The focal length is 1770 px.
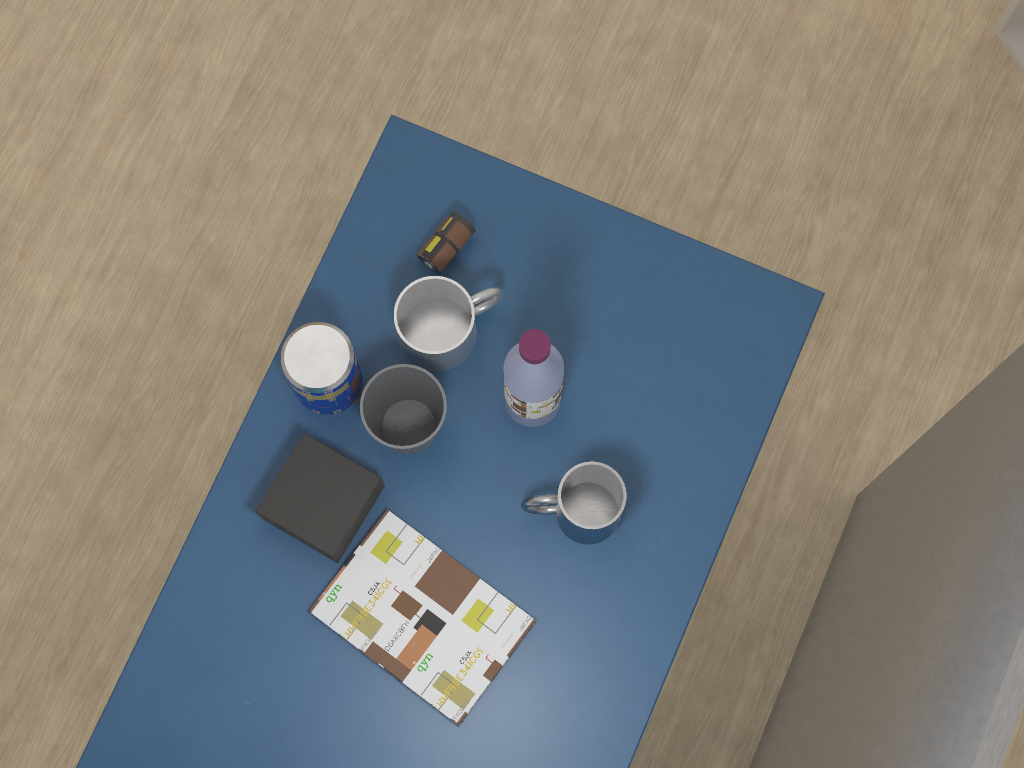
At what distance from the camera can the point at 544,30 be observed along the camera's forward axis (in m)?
2.909

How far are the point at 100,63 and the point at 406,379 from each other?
131.8 cm

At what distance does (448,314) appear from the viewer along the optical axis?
74.86 inches

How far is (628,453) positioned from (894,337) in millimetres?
1044

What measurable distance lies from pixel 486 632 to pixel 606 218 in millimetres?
470

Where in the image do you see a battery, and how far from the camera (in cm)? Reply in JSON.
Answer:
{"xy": [446, 243], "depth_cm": 189.0}

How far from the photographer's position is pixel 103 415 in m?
2.760

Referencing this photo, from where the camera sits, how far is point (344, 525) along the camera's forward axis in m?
1.801

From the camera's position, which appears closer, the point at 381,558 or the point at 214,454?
the point at 381,558

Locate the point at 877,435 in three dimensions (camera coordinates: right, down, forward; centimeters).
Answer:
(56.8, 8.0, 275.0)

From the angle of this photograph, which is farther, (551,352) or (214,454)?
(214,454)

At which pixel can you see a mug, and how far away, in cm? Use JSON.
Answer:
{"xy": [439, 321], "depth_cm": 190.0}

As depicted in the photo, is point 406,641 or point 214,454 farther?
point 214,454

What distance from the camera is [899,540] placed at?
2105mm

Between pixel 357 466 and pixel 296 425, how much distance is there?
0.337 feet

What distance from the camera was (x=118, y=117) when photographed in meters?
2.875

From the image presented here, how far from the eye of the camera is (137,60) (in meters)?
2.898

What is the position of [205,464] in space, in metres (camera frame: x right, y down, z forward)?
(-0.475, 0.125, 2.742)

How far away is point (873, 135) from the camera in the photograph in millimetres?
2865
